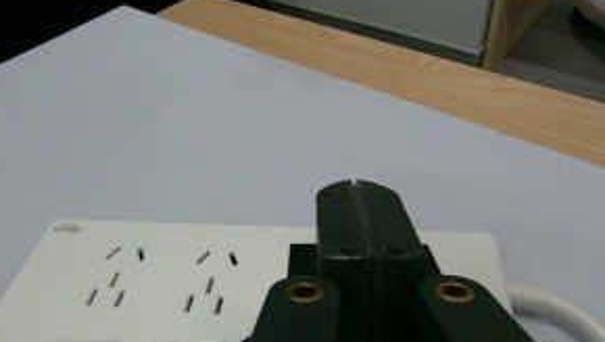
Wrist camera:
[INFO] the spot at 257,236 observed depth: 20.7 centimetres
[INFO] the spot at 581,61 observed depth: 139.5 centimetres
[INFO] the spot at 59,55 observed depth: 42.2 centimetres
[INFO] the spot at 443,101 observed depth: 34.2 centimetres
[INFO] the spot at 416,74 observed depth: 37.2 centimetres
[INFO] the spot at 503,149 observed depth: 26.6 centimetres
